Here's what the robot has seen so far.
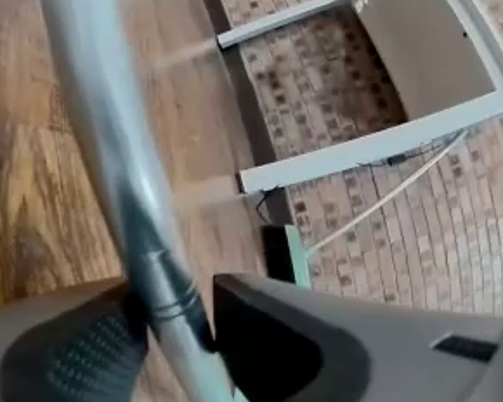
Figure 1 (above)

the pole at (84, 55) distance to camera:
2.0 inches
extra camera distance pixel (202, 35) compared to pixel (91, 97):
24.2 inches
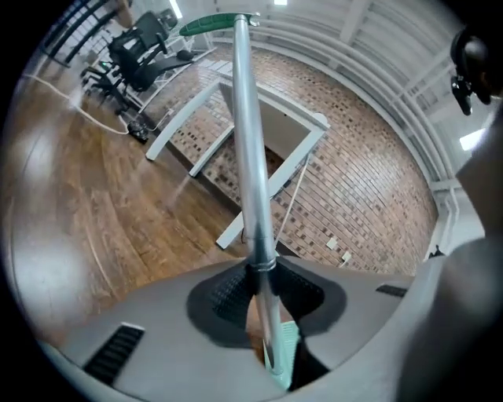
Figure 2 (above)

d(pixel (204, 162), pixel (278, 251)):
42.1 inches
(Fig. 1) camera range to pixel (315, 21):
42.7 inches
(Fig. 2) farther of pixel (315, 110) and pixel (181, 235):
pixel (315, 110)
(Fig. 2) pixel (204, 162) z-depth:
41.3 inches
